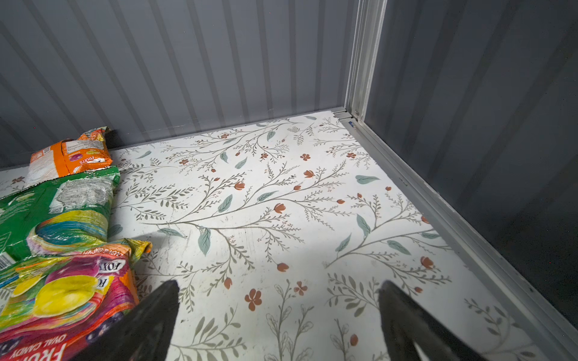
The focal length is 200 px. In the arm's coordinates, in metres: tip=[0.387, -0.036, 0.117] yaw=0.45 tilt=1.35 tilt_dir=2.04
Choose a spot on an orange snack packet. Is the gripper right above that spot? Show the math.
Orange snack packet: at (71, 157)
Spot straight below the gripper: (285, 353)
Gap right in the picture ≈ -0.340 m
Gap up in the picture ≈ 0.233 m
Picture right, in the arm's axes = (cos(yaw), sin(yaw)) = (cos(0.45), sin(0.45)) = (0.900, 0.435)
Picture up, in the arm's axes = (-sin(yaw), cos(yaw)) = (-0.435, 0.900)
Move = gap right × picture right + gap up × picture up = -0.340 × (0.900, 0.435) + 0.233 × (-0.435, 0.900) = (-0.407, 0.062) m
New position = tip + move = (0.387, -0.036) + (-0.407, 0.062) = (-0.020, 0.026) m
Length of the move = √((-0.407)² + 0.062²) = 0.412 m
Lined up (within 0.02 m)? 0.412 ≥ 0.02, so no
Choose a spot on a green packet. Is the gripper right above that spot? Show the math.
Green packet: at (55, 217)
Spot straight below the gripper: (285, 353)
Gap right in the picture ≈ -0.259 m
Gap up in the picture ≈ 0.111 m
Picture right, in the arm's axes = (cos(yaw), sin(yaw)) = (cos(0.45), sin(0.45)) = (0.900, 0.435)
Picture up, in the arm's axes = (-sin(yaw), cos(yaw)) = (-0.435, 0.900)
Move = gap right × picture right + gap up × picture up = -0.259 × (0.900, 0.435) + 0.111 × (-0.435, 0.900) = (-0.281, -0.013) m
New position = tip + move = (0.387, -0.036) + (-0.281, -0.013) = (0.106, -0.049) m
Length of the move = √((-0.281)² + (-0.013)²) = 0.281 m
Lined up (within 0.02 m)? 0.281 ≥ 0.02, so no
